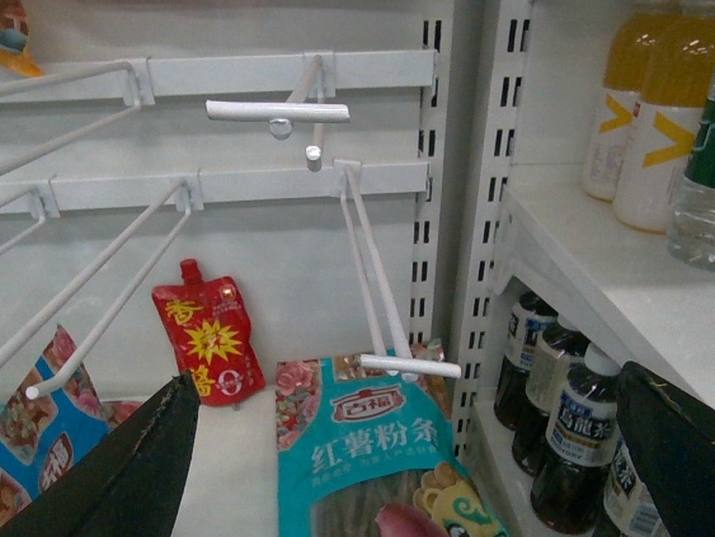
(1) What margin of depth does the point at column 488, row 422 have over the point at column 588, row 28? No need to be exact. Answer in a sentence.
Solution: My estimate is 0.18 metres.
(2) How far from the camera would you say the point at column 144, row 448 is? No need to be exact. Tell me briefly.
Solution: 0.08 metres from the camera.
(3) What is the depth value of the point at column 151, row 485? No need to be exact. Answer in a sentence.
Solution: It's roughly 0.08 metres from the lens.
(4) Looking at this photo, is the point at column 399, row 238 or the point at column 321, row 81 farther from where the picture was taken? Tell me briefly.
Solution: the point at column 399, row 238
(5) Find the distance between the point at column 394, row 102 and the camera. No need to be exact. Tell me briefly.
Solution: 0.48 metres.
